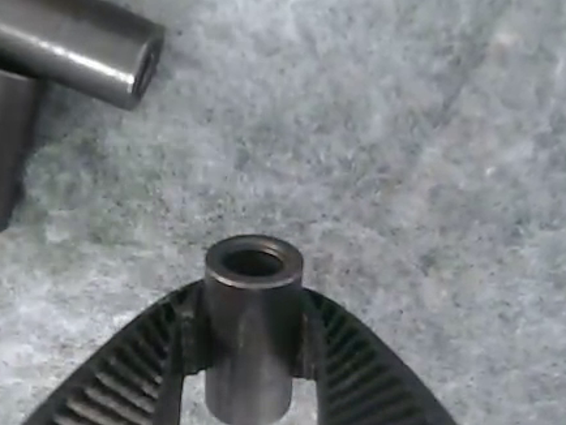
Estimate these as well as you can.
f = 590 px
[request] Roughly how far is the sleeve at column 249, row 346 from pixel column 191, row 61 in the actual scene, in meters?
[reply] 0.059 m.
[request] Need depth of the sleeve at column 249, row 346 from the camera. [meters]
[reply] 0.111 m.
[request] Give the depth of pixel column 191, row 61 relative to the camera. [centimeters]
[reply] 12.2 cm.
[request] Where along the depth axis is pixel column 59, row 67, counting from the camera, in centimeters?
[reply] 10.9 cm.
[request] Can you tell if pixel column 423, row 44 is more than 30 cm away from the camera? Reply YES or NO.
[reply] NO.
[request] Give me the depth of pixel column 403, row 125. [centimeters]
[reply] 12.6 cm.
